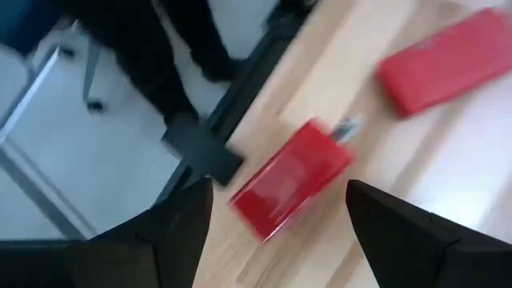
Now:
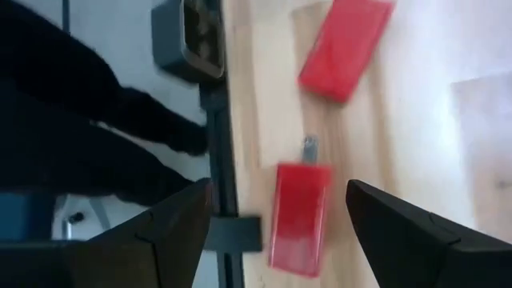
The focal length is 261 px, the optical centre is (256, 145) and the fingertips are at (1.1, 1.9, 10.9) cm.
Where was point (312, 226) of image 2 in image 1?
[299, 196]
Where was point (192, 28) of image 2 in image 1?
out of view
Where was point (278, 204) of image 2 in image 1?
[276, 161]
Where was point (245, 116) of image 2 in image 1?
[300, 60]
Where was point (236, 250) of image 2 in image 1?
[202, 170]
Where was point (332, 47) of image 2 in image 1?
[430, 58]
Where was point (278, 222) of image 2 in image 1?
[264, 174]
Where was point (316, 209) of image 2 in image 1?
[313, 183]
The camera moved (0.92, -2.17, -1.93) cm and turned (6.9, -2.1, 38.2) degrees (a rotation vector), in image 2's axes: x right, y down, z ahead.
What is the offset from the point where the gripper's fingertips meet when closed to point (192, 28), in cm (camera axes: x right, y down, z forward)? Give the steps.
In image 1: out of view, so can't triangulate
Depth ≈ 16.5 cm
Right of the camera = (x − centre x) × depth ÷ focal length = (192 − 256) × 16.5 ÷ 261 = -4.0 cm
Down from the camera = (y − centre y) × depth ÷ focal length = (28 − 145) × 16.5 ÷ 261 = -7.4 cm
From the fingertips = (right, down, depth) − fingertips = (-4.0, -7.4, 16.5) − (1.1, 1.9, 10.9) = (-5.1, -9.3, 5.6) cm
Between the fingers? no
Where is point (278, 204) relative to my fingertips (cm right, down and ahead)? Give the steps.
In image 1: (276, 161)
Lens distortion: small
With the camera's turn undone = (276, 161) rotated by (-6.9, 2.1, -38.2) degrees = (301, 171)
Shift in y = 171 − 204 = -33 px
Pixels from centre = 171 − 145 = 26 px
Depth = (focal length × move down − pixels from centre × move ahead) ÷ shift = (261 × (-2.17) − 26 × (-1.93)) ÷ (-33) = (-566.37 − (-50.18)) ÷ (-33) = -516.19 ÷ (-33) = 15.6 cm
Right of the camera = (x − centre x) × depth ÷ focal length = (278 − 256) × 15.6 ÷ 261 = 1.3 cm
Down from the camera = (y − centre y) × depth ÷ focal length = (204 − 145) × 15.6 ÷ 261 = 3.5 cm
From the fingertips = (right, down, depth) − fingertips = (1.3, 3.5, 15.6) − (1.1, 1.9, 10.9) = (0.2, 1.6, 4.7) cm
Between the fingers? no
